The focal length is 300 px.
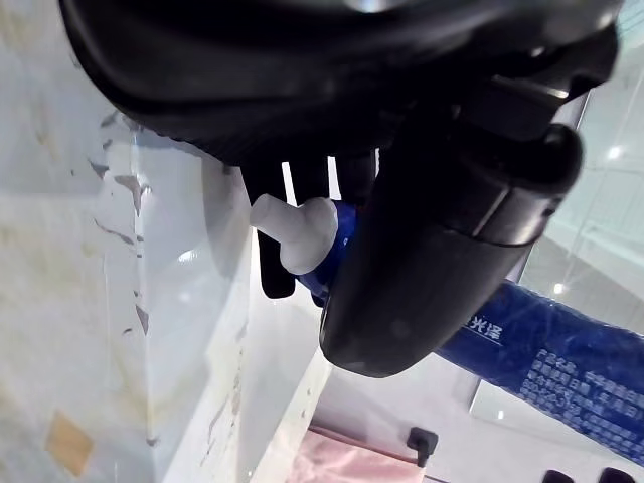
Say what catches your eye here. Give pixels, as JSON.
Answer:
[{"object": "white cap", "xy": [297, 228]}]

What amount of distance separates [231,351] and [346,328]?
140mm

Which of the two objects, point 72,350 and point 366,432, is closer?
point 72,350

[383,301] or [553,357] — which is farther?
[553,357]

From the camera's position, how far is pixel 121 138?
9.1 cm

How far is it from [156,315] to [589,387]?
0.470ft

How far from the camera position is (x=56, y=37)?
8.8cm

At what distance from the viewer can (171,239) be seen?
0.114 m

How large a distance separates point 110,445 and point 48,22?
0.158 m

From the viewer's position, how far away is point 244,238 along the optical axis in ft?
0.535

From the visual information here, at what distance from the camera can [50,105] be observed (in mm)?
95

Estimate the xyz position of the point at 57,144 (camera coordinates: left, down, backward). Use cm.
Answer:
(9.0, -3.5, -9.7)

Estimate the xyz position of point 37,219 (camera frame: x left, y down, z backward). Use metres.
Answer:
(0.107, -0.012, -0.108)

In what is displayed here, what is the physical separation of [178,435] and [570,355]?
0.170m

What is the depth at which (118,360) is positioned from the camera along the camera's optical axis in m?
0.116

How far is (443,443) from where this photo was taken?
2.239ft

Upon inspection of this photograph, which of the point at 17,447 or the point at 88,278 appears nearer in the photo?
the point at 88,278

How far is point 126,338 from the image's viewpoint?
11.3 cm
